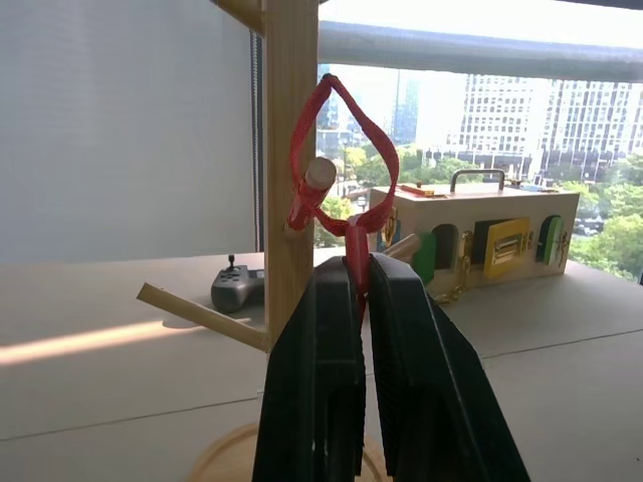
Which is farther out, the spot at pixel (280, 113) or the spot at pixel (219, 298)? the spot at pixel (219, 298)
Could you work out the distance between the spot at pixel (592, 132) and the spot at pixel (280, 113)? 1.426 m
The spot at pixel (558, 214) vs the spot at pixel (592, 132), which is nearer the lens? the spot at pixel (558, 214)
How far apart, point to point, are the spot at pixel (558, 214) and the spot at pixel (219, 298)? 0.484 m
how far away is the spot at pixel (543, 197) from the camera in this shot 0.546 m
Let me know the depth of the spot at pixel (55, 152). 0.766 m
